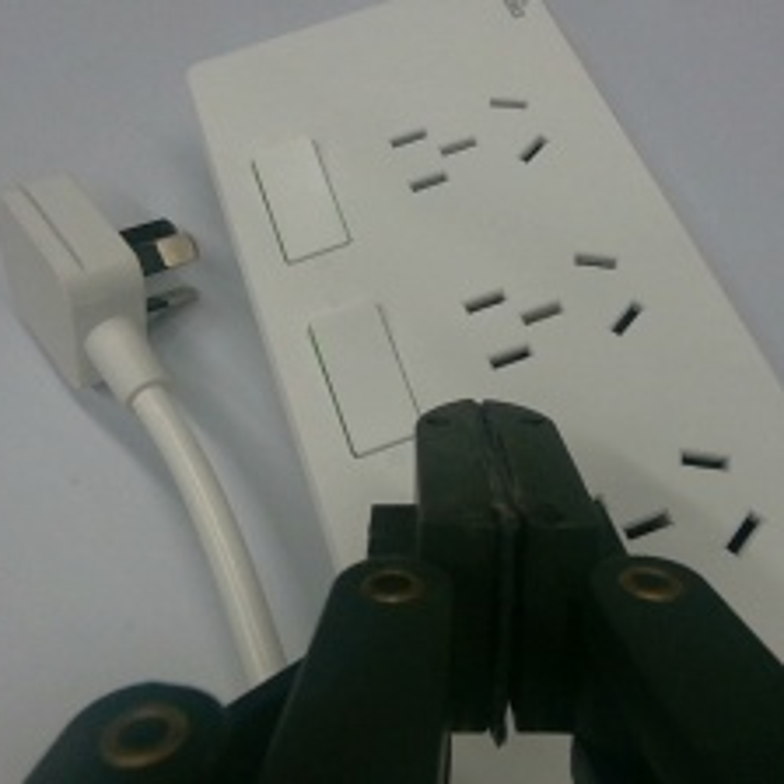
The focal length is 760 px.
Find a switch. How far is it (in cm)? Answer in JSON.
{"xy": [358, 376], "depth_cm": 14.2}
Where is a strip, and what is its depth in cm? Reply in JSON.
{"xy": [547, 264], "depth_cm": 14.8}
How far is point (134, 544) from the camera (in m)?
0.159
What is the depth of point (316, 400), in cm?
14.1
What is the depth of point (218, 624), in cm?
15.1
